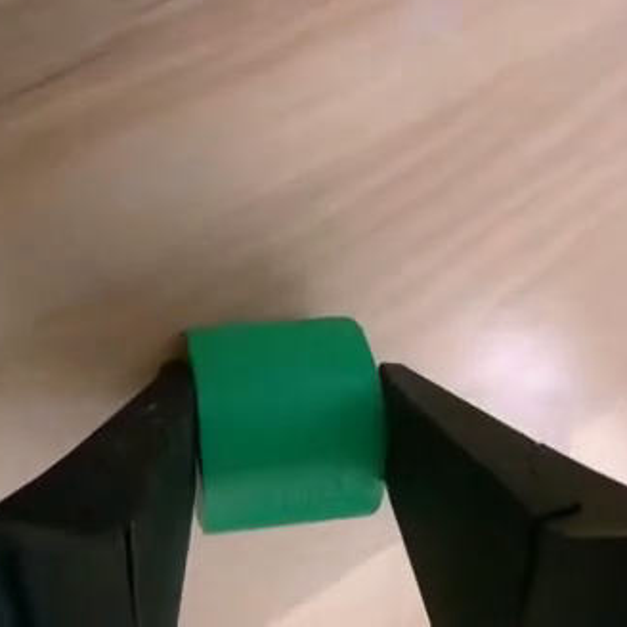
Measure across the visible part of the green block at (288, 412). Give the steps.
True size ≈ 3.2 cm
Edge pixels: (282, 322), (296, 522)
Apparent size = √((296 − 282)² + (522 − 322)²) = 200 px
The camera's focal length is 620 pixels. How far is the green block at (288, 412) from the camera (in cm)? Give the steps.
Depth = focal length × true size ÷ apparent size = 620 × 3.2 ÷ 200 = 9.9 cm
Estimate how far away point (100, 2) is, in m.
0.086
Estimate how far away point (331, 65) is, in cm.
10.1
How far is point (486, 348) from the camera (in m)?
0.138
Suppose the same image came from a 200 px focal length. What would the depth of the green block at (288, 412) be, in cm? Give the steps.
Depth = focal length × true size ÷ apparent size = 200 × 3.2 ÷ 200 = 3.2 cm
